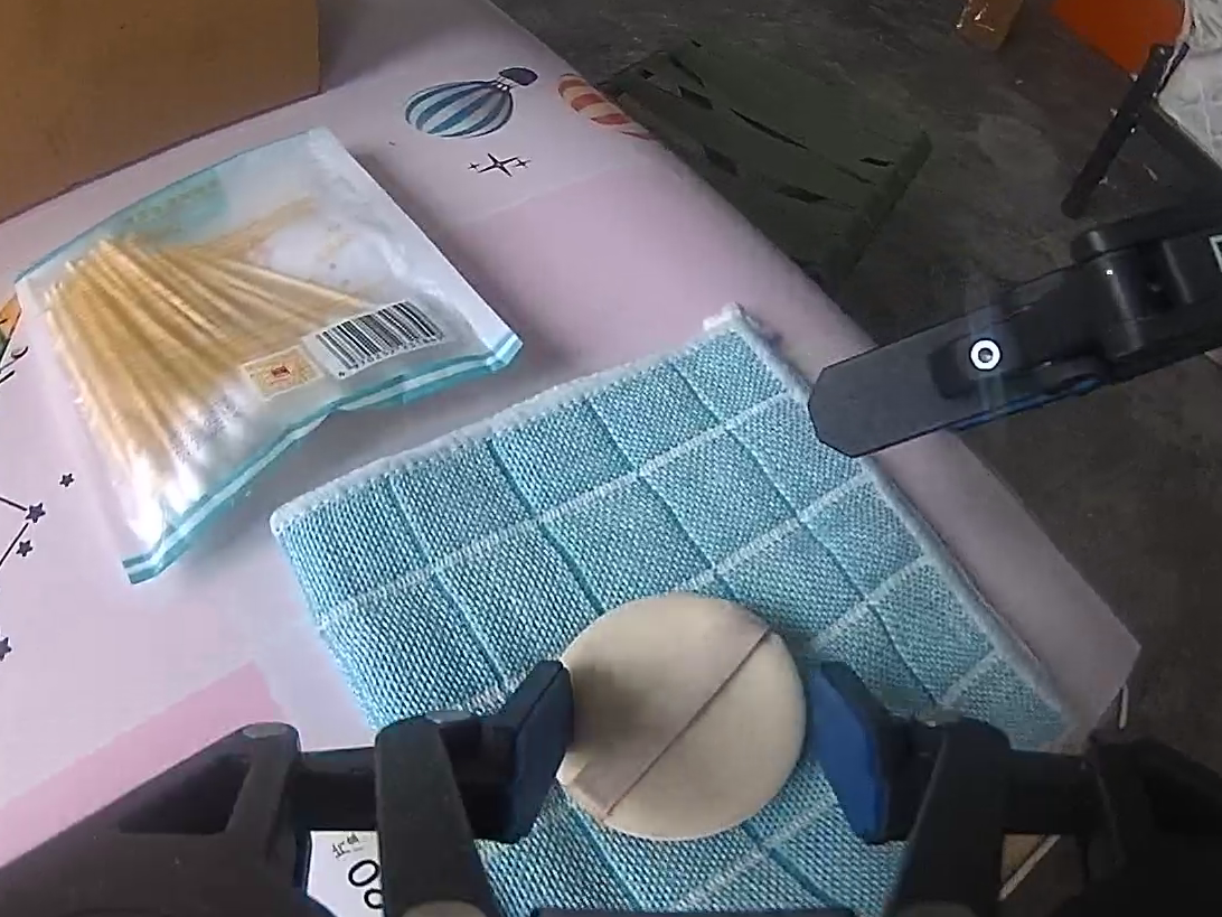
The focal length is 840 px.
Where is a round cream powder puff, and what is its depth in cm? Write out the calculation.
Pixel: (686, 713)
Edge pixels: (678, 841), (690, 594)
Size in pixels = √((690 − 678)² + (841 − 594)²) = 247 px
Physical size ≈ 4.7 cm
Depth = focal length × physical size / size in pixels = 840 × 4.7 / 247 = 16.0 cm
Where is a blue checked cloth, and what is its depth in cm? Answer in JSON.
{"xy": [573, 494], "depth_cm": 18.5}
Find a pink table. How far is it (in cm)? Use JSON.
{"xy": [160, 617], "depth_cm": 16.4}
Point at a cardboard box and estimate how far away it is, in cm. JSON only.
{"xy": [47, 12], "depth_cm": 17.4}
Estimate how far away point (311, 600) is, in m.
0.16
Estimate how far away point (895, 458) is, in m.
0.24
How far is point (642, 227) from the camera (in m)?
0.27
